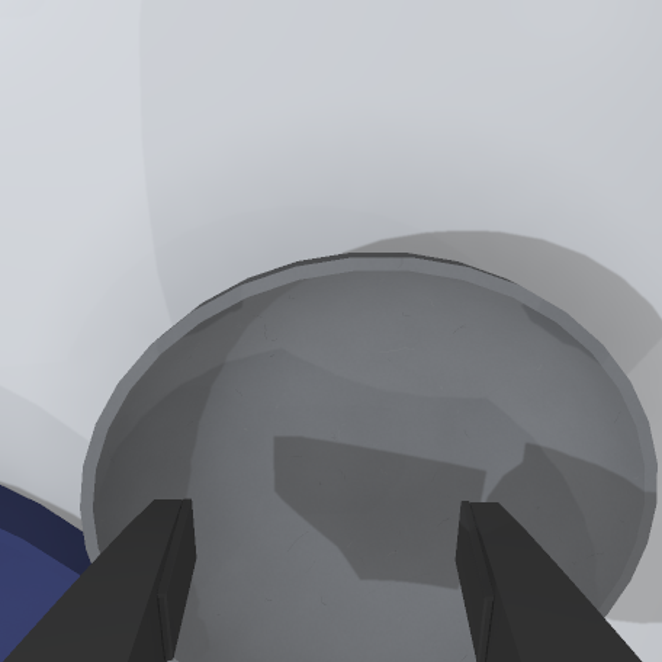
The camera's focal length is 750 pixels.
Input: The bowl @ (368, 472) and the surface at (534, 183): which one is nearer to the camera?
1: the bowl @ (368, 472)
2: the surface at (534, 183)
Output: 2
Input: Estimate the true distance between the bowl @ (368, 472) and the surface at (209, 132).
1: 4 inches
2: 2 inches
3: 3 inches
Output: 1
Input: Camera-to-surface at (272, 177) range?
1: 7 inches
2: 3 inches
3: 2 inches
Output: 1
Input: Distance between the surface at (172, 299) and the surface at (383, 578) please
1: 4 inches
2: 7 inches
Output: 1
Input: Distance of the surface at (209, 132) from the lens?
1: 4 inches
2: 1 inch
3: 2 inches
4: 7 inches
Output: 4
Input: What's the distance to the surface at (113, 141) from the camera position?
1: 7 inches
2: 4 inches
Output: 1
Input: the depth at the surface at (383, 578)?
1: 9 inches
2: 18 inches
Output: 1
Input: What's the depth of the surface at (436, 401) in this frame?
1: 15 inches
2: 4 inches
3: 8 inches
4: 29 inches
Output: 3
